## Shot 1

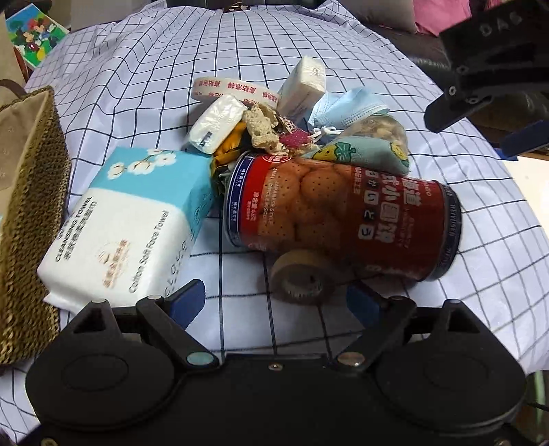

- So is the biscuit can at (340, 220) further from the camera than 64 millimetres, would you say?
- yes
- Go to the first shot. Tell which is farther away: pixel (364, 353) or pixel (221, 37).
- pixel (221, 37)
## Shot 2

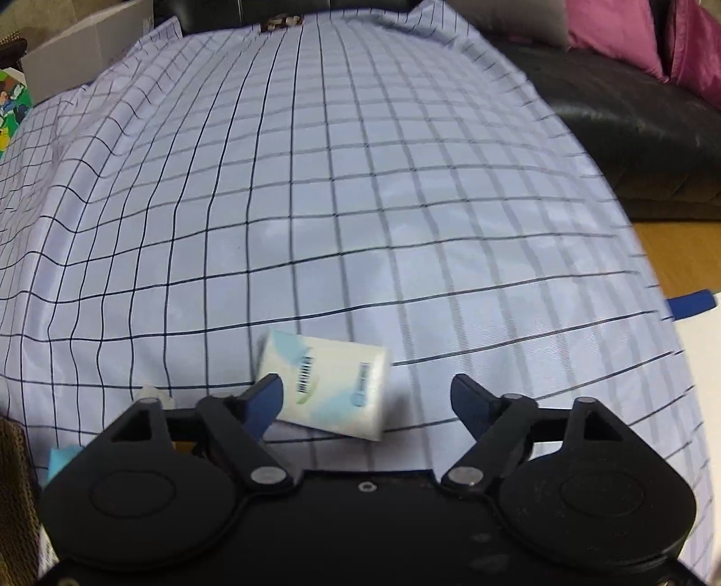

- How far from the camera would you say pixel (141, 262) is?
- 226 millimetres
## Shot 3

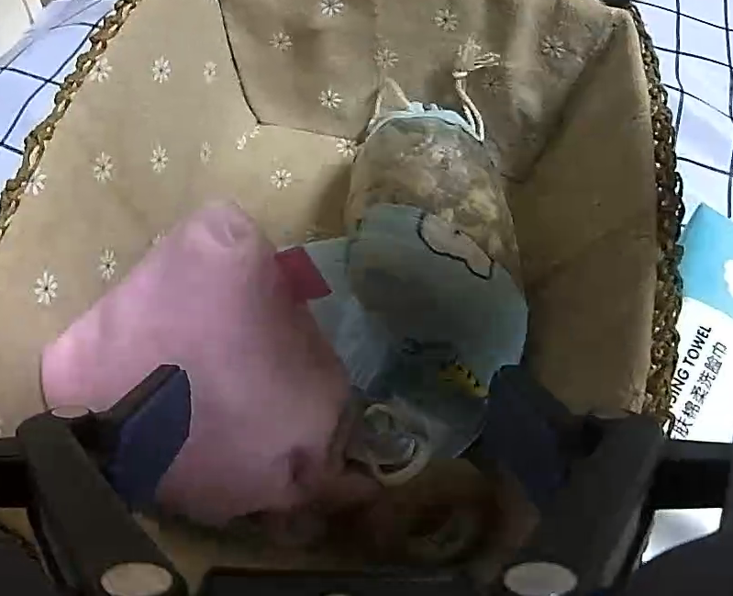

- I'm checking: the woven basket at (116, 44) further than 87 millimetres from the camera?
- yes
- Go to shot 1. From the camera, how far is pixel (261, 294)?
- 173 millimetres
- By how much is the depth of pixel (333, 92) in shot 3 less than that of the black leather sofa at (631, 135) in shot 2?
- 146 millimetres
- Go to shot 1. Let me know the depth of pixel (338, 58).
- 352 millimetres
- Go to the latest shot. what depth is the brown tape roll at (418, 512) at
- 206 millimetres
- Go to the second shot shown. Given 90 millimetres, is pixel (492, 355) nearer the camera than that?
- no
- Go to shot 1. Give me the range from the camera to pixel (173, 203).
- 159 millimetres
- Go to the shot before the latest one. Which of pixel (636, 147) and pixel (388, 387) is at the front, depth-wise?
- pixel (388, 387)
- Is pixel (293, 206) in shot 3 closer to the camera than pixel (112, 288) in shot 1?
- no
